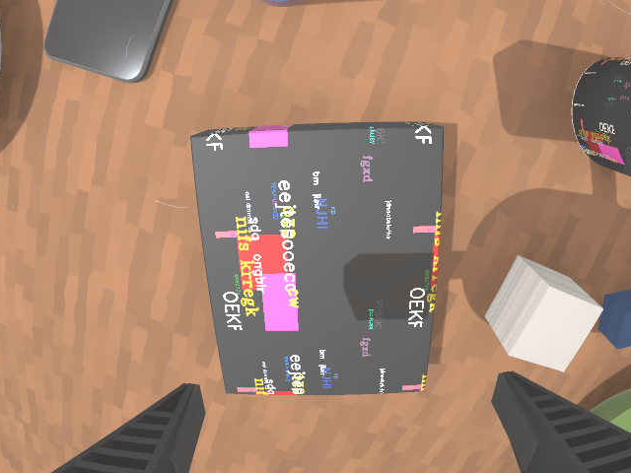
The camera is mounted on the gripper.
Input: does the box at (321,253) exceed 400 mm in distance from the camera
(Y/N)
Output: N
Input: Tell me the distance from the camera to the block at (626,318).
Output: about 222 mm
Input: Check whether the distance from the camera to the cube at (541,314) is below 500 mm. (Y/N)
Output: Y
